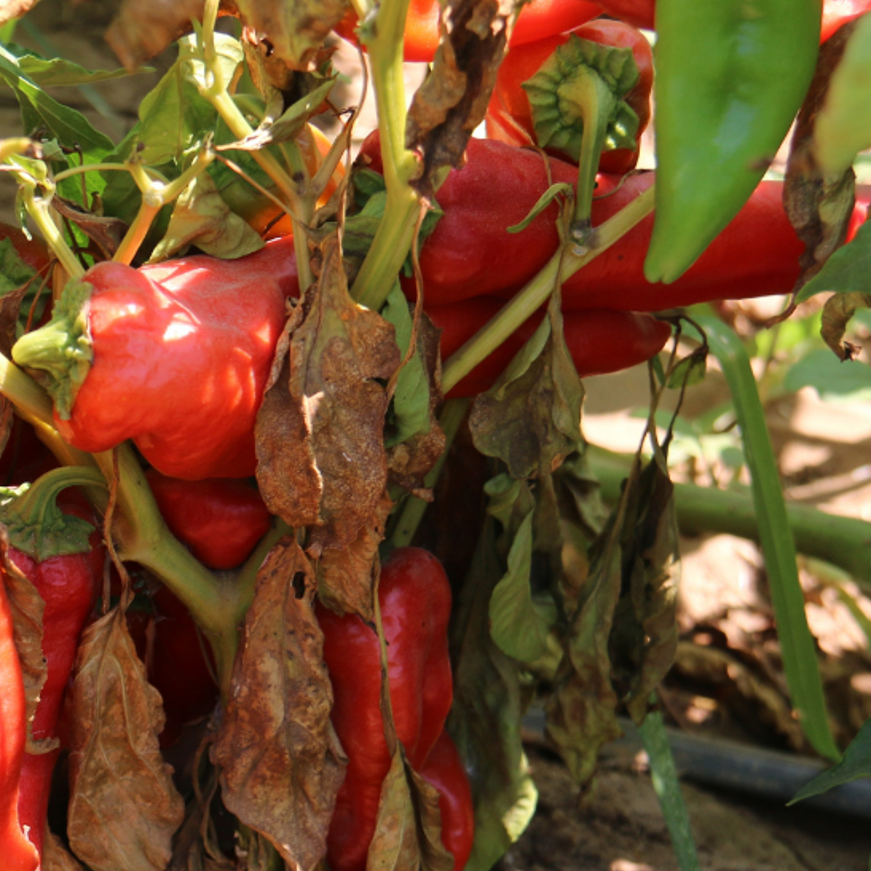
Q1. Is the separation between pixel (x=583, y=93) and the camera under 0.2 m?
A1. No

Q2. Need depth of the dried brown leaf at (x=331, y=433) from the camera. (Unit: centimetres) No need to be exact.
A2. Looks like 38 cm.

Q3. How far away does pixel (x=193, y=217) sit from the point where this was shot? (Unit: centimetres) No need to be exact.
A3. Somewhere near 39 cm.

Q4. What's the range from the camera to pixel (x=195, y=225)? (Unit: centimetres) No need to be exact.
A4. 40 cm.

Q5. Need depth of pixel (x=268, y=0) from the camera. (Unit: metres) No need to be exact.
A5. I'd say 0.34 m.

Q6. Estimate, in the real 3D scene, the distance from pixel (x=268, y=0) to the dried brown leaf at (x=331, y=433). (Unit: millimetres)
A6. Somewhere around 87 mm.

